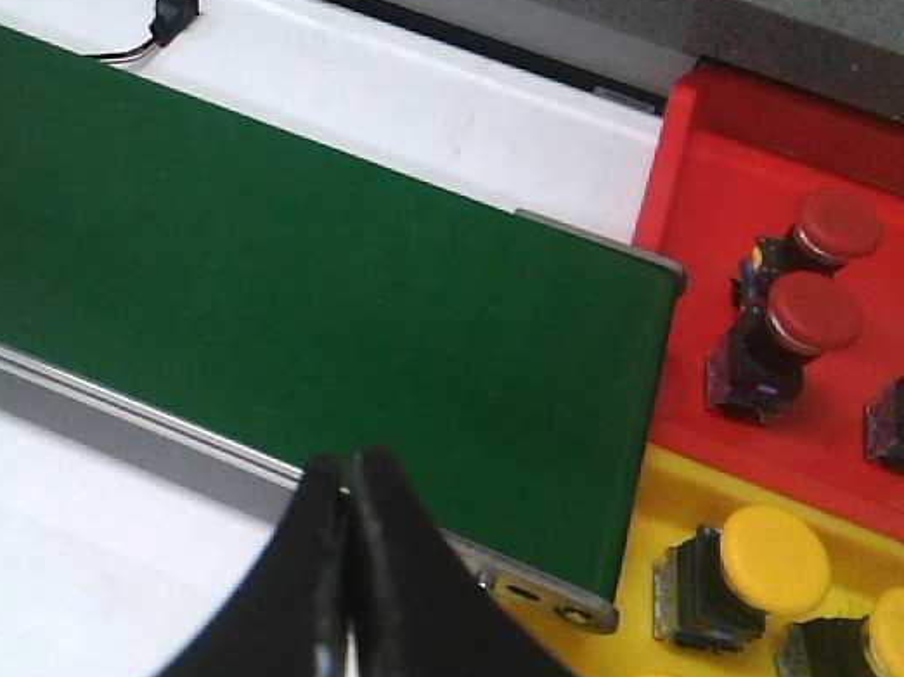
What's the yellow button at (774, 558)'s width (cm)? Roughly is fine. 4 cm.
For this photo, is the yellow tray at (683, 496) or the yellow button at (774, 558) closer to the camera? The yellow button.
